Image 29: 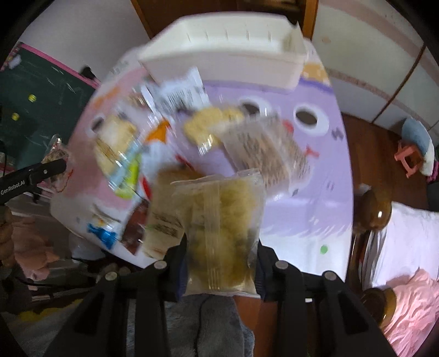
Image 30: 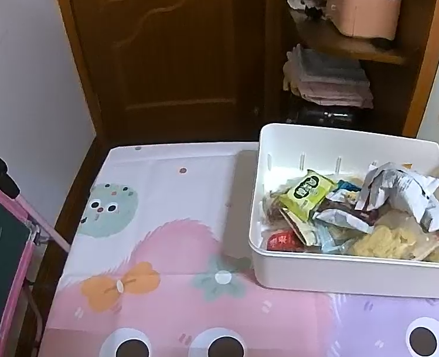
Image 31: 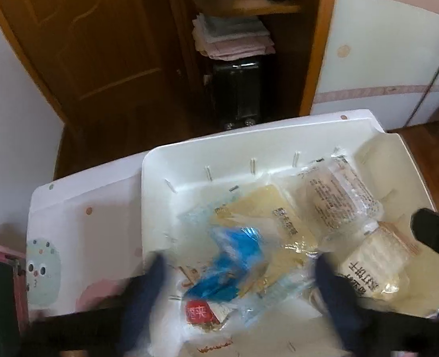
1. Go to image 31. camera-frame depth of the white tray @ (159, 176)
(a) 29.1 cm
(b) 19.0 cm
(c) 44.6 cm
a
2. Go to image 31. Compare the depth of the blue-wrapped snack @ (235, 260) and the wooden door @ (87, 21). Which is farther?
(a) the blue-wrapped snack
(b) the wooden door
b
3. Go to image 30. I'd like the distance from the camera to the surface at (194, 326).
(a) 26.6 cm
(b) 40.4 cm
b
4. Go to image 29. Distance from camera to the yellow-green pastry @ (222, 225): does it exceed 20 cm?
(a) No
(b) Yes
a
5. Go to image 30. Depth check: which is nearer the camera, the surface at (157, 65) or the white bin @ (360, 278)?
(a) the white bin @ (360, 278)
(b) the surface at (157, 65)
a
